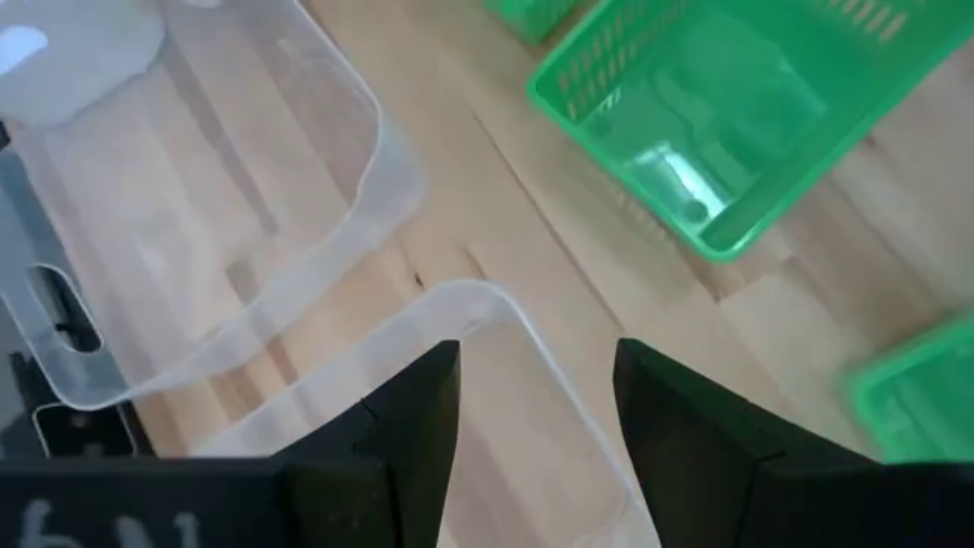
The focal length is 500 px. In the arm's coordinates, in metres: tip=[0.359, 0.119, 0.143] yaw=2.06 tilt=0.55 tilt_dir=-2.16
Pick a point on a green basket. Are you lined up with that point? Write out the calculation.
Green basket: at (716, 93)
Where the gripper would land: (599, 350)
Gap right in the picture: about 0.060 m
Gap up in the picture: about 0.130 m
Picture right, in the arm's axes = (cos(yaw), sin(yaw)) = (cos(2.06), sin(2.06)) = (-0.470, 0.883)
Picture up, in the arm's axes = (-sin(yaw), cos(yaw)) = (-0.883, -0.470)
Move = gap right * picture right + gap up * picture up = 0.060 * (-0.470, 0.883) + 0.130 * (-0.883, -0.470) = (-0.143, -0.008) m
Goal = tip + move = (0.359, 0.119) + (-0.143, -0.008) = (0.216, 0.111) m
Distance to move = sqrt((-0.143)^2 + (-0.008)^2) = 0.143 m
Lined up (within 0.02 m)? 0.143 >= 0.02, so no
